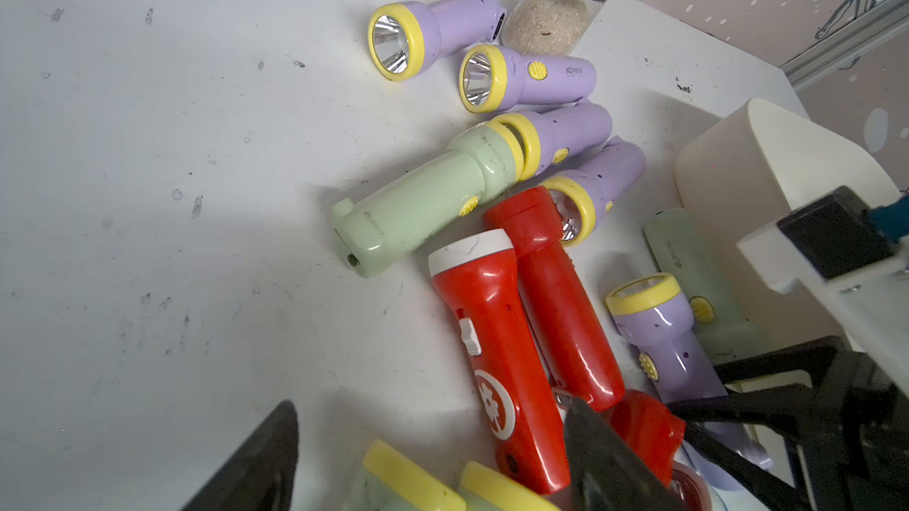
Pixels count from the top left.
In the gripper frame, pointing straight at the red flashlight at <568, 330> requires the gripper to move down.
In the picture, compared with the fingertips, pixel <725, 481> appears lower.
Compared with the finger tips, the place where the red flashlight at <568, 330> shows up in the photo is higher.
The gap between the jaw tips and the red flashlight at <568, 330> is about 13.3 cm.
